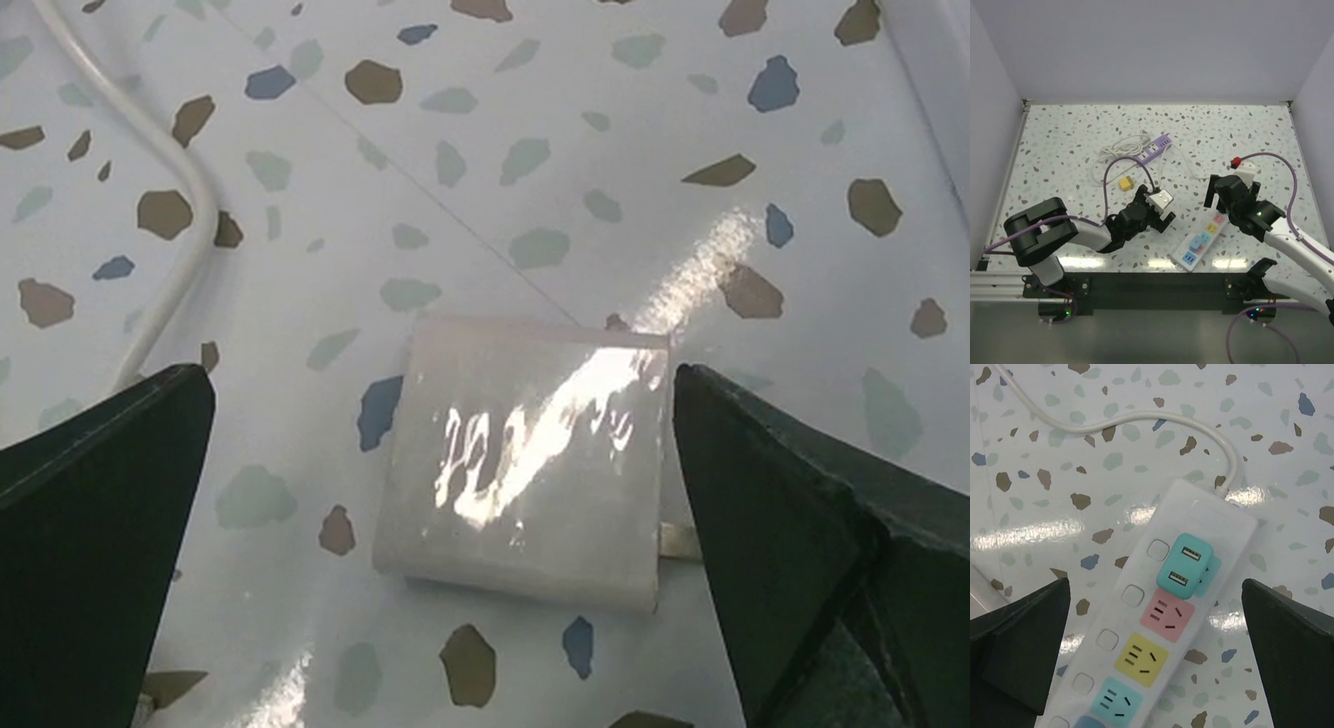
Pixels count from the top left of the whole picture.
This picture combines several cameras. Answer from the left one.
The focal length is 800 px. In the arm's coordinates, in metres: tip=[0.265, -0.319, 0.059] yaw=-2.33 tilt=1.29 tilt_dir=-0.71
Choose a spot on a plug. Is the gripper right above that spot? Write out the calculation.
Plug: at (535, 461)
Going straight down, the gripper lands at: (459, 408)
Gap right in the picture ~ 0.016 m
Gap up in the picture ~ -0.011 m
Picture right, in the arm's axes = (cos(yaw), sin(yaw)) = (cos(-2.33), sin(-2.33)) = (-0.688, -0.725)
Picture up, in the arm's axes = (-sin(yaw), cos(yaw)) = (0.725, -0.688)
Move = gap right * picture right + gap up * picture up = 0.016 * (-0.688, -0.725) + (-0.011) * (0.725, -0.688) = (-0.019, -0.004) m
New position = tip + move = (0.265, -0.319) + (-0.019, -0.004) = (0.246, -0.323) m
Length of the move = sqrt((-0.019)**2 + (-0.004)**2) = 0.019 m
Lined up (within 0.02 m)? 0.019 < 0.02, so yes
